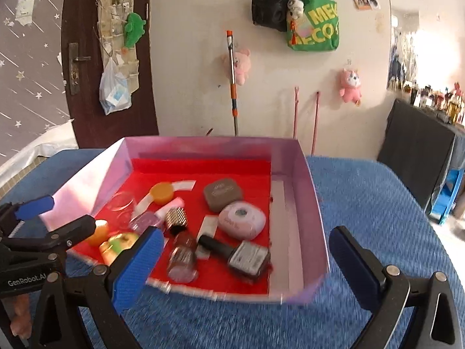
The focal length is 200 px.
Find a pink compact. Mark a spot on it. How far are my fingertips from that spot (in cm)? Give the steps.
Where the fingertips would meet: at (247, 225), depth ≈ 12.9 cm
Pink compact: at (240, 219), depth ≈ 21.3 cm
Ahead = object depth - fingertip depth = 21.3 - 12.9 = 8.4 cm
Right of the fingertips ≈ -0.7 cm
Down from the fingertips ≈ 1.7 cm
Total distance = √(ahead² + right² + down²) = √(8.4² + (-0.7)² + 1.7²) = 8.6 cm
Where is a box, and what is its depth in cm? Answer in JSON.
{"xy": [298, 248], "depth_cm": 20.9}
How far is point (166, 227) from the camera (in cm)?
22.9
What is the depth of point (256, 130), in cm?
142.3
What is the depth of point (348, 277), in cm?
7.7
